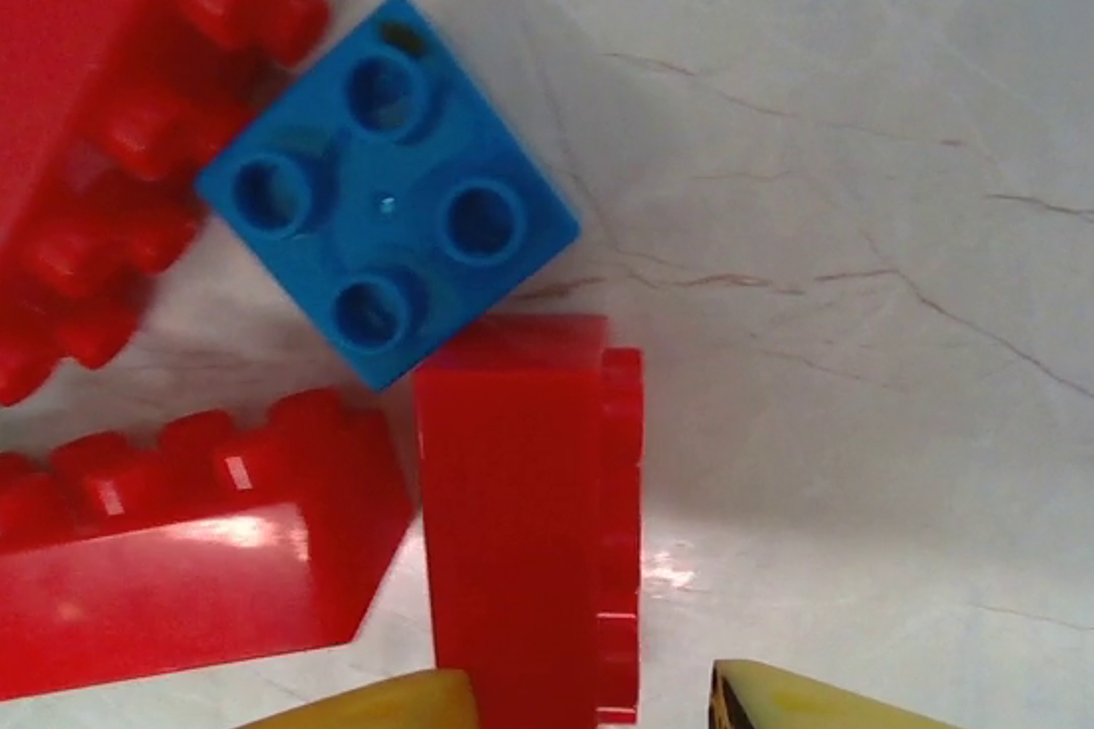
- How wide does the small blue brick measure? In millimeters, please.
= 30
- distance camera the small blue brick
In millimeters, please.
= 85
